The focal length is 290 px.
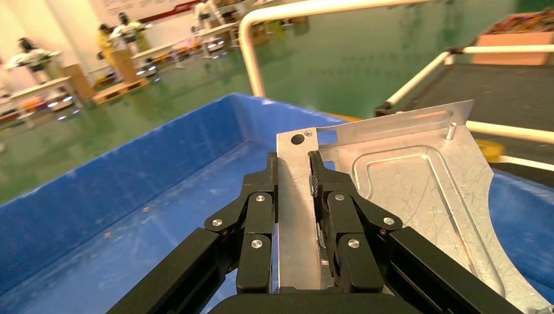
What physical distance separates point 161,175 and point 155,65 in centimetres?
555.9

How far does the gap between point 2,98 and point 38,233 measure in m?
5.752

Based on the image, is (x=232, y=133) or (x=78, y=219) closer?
(x=78, y=219)

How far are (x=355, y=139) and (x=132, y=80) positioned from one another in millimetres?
5629

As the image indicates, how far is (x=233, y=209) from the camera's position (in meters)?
0.117

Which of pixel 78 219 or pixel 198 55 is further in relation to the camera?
pixel 198 55

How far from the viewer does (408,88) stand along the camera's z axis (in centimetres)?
101.3

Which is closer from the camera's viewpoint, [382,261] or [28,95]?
[382,261]

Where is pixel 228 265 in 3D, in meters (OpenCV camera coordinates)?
(-0.019, 0.041, 0.110)

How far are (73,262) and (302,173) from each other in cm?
32.2

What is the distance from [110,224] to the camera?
1.193 feet

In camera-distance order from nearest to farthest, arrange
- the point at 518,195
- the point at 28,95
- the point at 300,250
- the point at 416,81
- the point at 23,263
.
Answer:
the point at 300,250 < the point at 518,195 < the point at 23,263 < the point at 416,81 < the point at 28,95

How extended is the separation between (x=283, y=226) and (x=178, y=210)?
0.881 ft

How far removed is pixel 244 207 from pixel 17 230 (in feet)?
1.072

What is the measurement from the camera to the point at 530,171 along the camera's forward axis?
64.0cm

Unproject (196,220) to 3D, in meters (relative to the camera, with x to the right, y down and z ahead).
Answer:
(-0.100, 0.074, 0.351)

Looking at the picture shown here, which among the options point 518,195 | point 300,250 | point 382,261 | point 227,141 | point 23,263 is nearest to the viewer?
point 382,261

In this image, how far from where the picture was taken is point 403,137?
19.3cm

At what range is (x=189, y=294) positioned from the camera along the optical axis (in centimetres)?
8.8

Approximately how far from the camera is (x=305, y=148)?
168 mm

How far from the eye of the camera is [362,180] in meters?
0.183

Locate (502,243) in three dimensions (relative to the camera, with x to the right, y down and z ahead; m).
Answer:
(0.201, 0.074, 0.253)

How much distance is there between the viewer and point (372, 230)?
10.6cm
